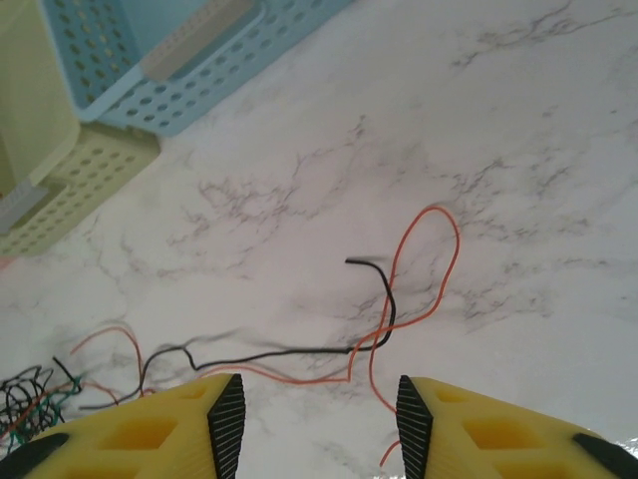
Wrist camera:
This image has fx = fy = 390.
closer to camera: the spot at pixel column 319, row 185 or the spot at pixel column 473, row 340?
The spot at pixel column 473, row 340.
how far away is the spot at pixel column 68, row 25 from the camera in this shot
0.292 m.
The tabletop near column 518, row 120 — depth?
0.227 m.
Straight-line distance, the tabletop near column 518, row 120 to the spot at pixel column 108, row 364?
0.387 m.
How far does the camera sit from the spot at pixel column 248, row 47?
0.268 m.
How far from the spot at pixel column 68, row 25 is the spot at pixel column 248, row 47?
0.145 m.
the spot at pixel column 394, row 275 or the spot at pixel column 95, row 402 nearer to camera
The spot at pixel column 394, row 275.
